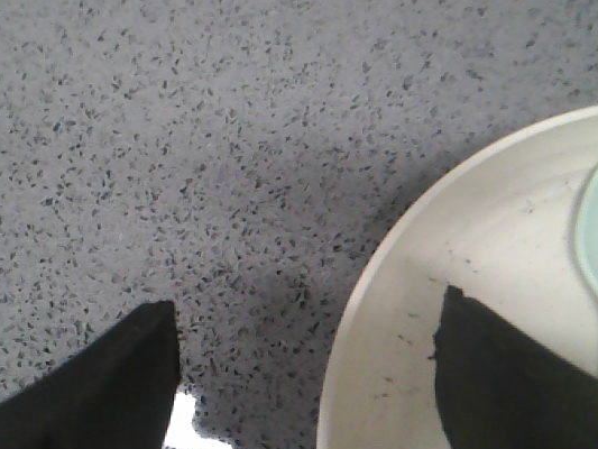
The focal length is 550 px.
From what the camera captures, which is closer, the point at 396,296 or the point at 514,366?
the point at 514,366

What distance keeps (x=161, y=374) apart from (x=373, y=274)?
0.224ft

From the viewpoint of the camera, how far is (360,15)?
0.657ft

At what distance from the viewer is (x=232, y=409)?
0.584 feet

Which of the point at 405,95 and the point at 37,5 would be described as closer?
the point at 405,95

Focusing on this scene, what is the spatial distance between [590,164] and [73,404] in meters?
0.159

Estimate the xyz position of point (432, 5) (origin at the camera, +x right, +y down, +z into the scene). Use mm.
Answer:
(48, -80, 198)

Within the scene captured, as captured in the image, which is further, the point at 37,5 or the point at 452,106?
the point at 37,5

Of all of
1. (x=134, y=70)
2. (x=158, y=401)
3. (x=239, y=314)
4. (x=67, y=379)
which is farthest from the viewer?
(x=134, y=70)

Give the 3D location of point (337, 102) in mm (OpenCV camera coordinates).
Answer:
(14, -43, 194)

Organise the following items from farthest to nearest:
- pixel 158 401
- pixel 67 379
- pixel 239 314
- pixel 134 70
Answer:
1. pixel 134 70
2. pixel 239 314
3. pixel 158 401
4. pixel 67 379

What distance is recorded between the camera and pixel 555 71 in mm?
189

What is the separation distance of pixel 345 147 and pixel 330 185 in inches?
0.57

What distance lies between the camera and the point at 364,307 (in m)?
0.154

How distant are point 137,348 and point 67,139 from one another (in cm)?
13.3

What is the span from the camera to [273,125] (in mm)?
195

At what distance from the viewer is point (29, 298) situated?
0.191 m

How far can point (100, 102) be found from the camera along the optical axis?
20.3cm

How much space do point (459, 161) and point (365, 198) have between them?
0.034 metres

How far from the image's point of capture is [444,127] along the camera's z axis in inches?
7.43

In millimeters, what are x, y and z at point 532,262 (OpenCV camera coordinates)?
(74, 12, 175)

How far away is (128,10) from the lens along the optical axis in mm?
210
